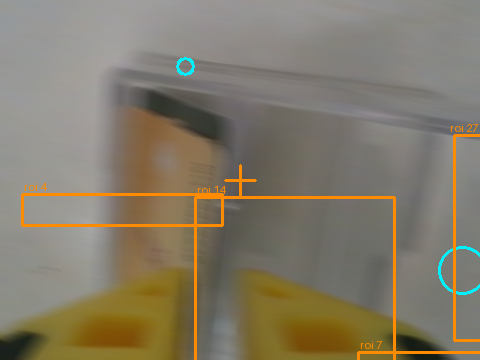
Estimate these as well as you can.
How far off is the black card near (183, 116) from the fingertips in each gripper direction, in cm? Left: 0.9 cm, then up: 2.4 cm, then forward: 3.9 cm.
